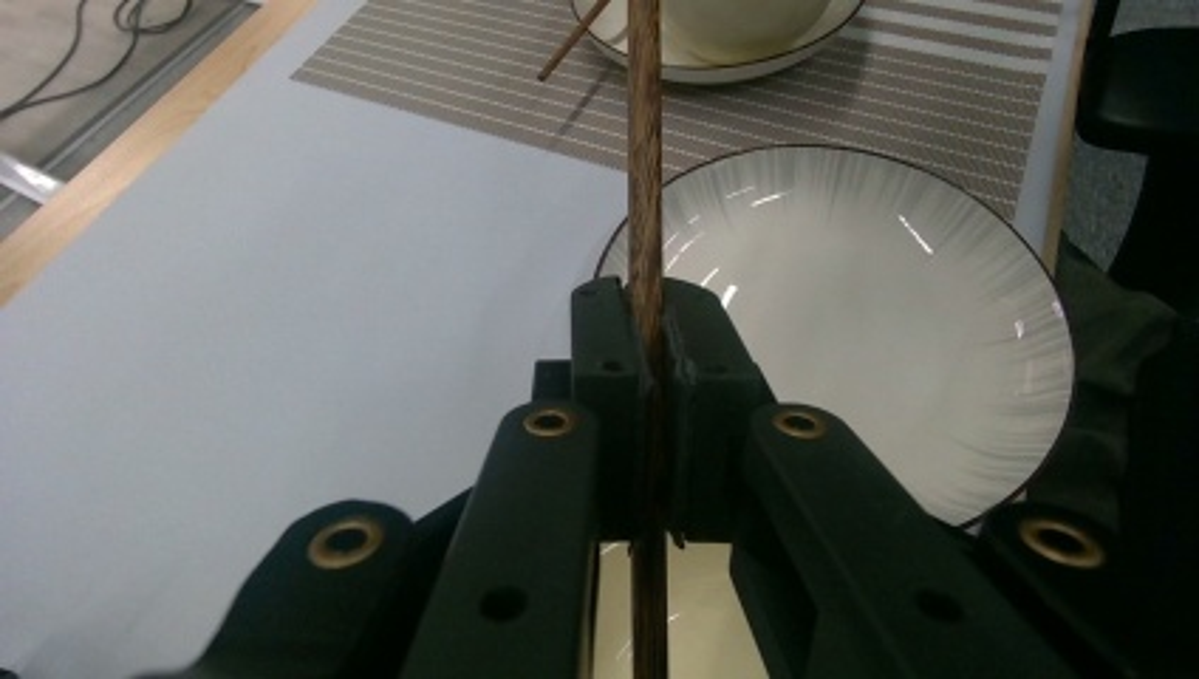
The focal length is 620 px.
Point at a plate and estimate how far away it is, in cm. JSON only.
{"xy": [880, 284], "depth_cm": 27.4}
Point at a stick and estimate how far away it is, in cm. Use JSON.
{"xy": [646, 609], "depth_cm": 9.2}
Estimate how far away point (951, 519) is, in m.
0.201
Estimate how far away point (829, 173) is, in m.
0.286
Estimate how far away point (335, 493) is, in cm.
26.8
